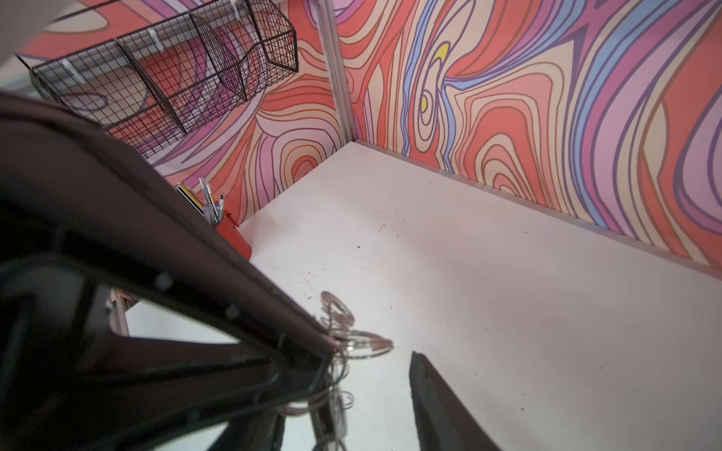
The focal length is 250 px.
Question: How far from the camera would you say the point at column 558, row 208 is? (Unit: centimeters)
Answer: 49.6

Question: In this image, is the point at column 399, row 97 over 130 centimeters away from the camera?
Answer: no

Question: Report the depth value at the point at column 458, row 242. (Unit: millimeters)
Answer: 480

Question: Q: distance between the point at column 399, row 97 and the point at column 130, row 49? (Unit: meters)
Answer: 0.532

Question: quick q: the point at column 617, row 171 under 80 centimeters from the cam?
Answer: yes

